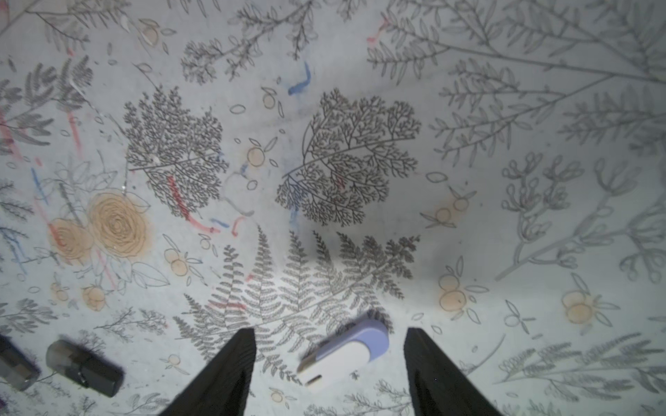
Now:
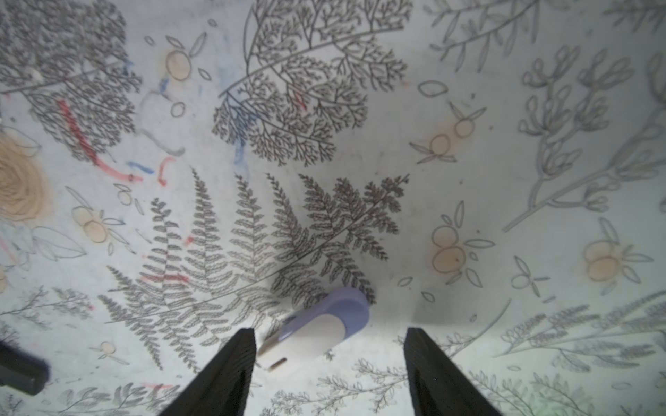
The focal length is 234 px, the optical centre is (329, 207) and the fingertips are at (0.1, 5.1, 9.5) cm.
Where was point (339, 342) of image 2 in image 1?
[364, 364]
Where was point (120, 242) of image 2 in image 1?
[196, 276]
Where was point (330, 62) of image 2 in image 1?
[362, 158]
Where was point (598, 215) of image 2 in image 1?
[570, 271]
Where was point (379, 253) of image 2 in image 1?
[397, 293]
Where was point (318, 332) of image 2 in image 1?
[347, 355]
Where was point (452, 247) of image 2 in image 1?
[454, 290]
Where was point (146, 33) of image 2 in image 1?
[235, 136]
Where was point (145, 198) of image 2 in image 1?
[220, 245]
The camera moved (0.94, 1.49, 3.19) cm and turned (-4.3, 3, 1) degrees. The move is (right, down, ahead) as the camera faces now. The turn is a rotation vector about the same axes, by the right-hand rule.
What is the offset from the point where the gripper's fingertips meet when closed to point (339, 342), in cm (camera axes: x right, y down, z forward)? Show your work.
In image 1: (364, 364)
Lens distortion: small
Corrected for the turn = (364, 364) rotated by (4.3, -3, -1) degrees = (353, 338)
Disparity in x = 353 - 339 = 14 px
Pixels from centre = 353 - 329 = 24 px
Depth = (focal length × move right - pixels from centre × move ahead) / disparity = (234 × 0.94 - 24 × 3.19) / 14 = (219.96 - 76.56) / 14 = 143.4 / 14 = 10.2 cm
Right of the camera ≈ 0.4 cm
Down from the camera ≈ 5.5 cm
From the fingertips = (right, down, depth) - fingertips = (0.4, 5.5, 10.2) - (0.1, 5.1, 9.5) = (0.3, 0.4, 0.7) cm
Would the fingertips close on that exact spot? yes
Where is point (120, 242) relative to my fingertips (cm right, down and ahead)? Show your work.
In image 1: (196, 276)
Lens distortion: small
Corrected for the turn = (196, 276) rotated by (4.3, -3, -1) degrees = (183, 262)
Disparity in x = 183 - 120 = 63 px
Pixels from centre = 183 - 329 = -146 px
Depth = (focal length × move right - pixels from centre × move ahead) / disparity = (234 × 0.94 - (-146) × 3.19) / 63 = (219.96 - (-465.74)) / 63 = 685.7 / 63 = 10.9 cm
Right of the camera = (x - centre x) × depth / focal length = (120 - 329) × 10.9 / 234 = -9.7 cm
Down from the camera = (y - centre y) × depth / focal length = (242 - 207) × 10.9 / 234 = 1.6 cm
From the fingertips = (right, down, depth) - fingertips = (-9.7, 1.6, 10.9) - (0.1, 5.1, 9.5) = (-9.8, -3.5, 1.4) cm
Would the fingertips close on that exact spot? no
